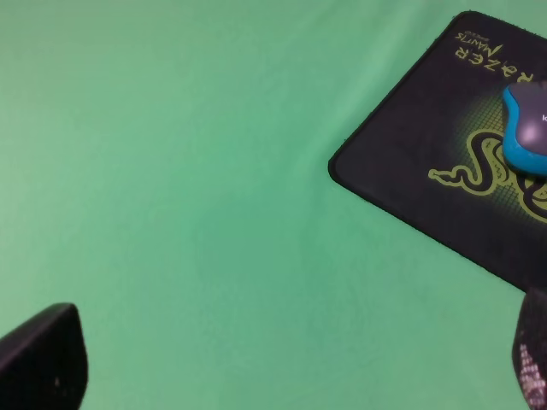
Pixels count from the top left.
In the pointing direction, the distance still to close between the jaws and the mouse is thirty-two centimetres.
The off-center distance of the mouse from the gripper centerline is twenty centimetres to the right.
